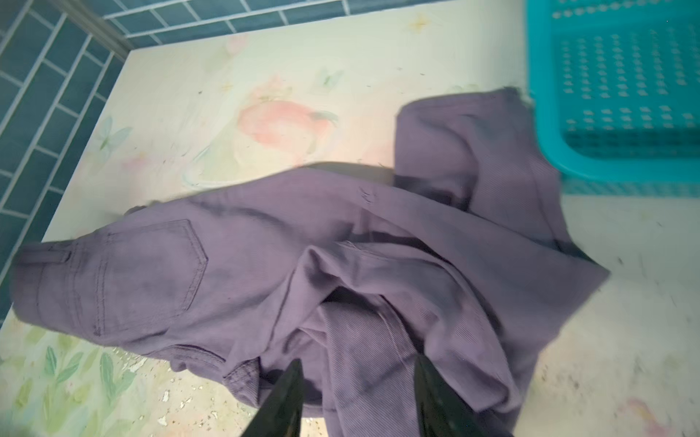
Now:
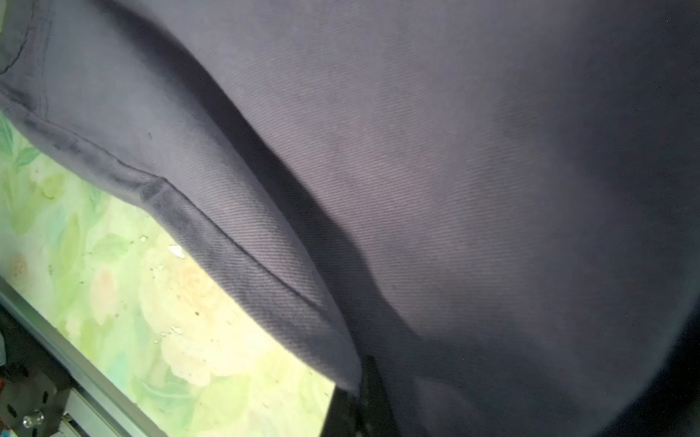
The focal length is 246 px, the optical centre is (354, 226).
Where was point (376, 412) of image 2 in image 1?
on the gripper
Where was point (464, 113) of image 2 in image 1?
[266, 339]
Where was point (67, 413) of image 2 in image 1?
out of view
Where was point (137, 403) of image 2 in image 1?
out of view
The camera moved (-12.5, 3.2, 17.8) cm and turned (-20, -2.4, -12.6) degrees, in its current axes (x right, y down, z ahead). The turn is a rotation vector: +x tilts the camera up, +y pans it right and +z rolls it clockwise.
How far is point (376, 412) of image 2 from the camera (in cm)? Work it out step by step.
Same point in image 1: it moves with the camera, so can't triangulate
Estimated depth ≈ 6.6 cm
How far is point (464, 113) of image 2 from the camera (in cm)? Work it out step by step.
Same point in image 1: (266, 339)
Lens distortion: small, but non-square pixels can throw off triangulation
Estimated depth ≈ 8.4 cm
